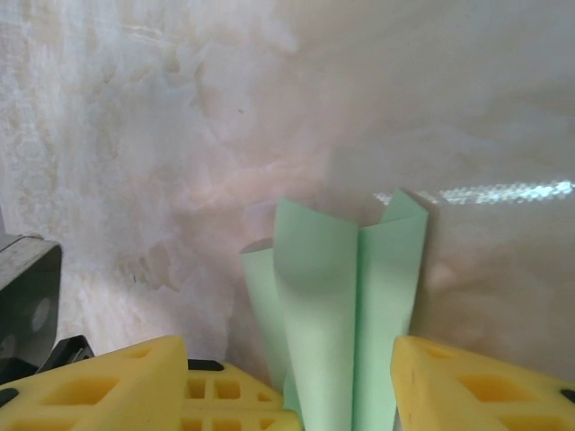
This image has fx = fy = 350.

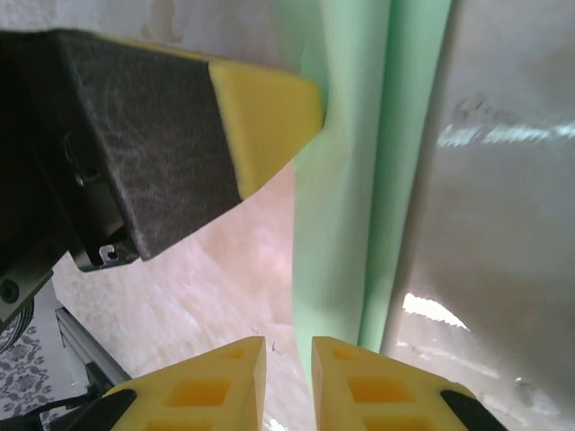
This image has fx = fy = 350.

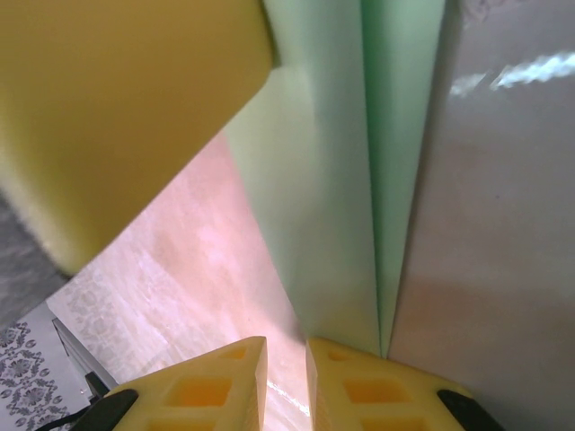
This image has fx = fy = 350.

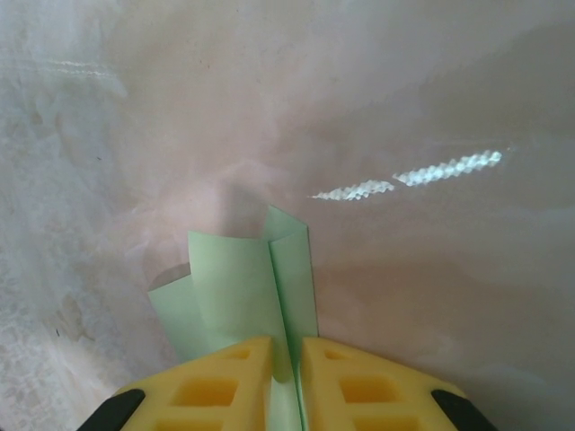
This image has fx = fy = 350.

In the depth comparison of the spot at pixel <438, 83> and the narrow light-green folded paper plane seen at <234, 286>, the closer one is the spot at pixel <438, 83>.
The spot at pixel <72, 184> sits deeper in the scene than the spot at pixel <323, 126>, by 3 inches.
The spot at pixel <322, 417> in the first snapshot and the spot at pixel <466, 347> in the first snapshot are 2 inches apart.
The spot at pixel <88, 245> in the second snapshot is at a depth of 4 inches.
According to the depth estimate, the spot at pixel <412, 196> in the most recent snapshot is 3 inches from the camera.
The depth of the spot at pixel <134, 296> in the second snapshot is 11 inches.
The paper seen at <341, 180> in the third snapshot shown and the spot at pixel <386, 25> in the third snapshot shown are 1 inch apart.
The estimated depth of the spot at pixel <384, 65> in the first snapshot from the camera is 4 inches.
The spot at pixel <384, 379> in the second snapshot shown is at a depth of 3 inches.
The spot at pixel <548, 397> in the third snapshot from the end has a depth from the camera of 3 inches.
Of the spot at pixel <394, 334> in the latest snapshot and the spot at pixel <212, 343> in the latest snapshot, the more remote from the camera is the spot at pixel <212, 343> in the latest snapshot.
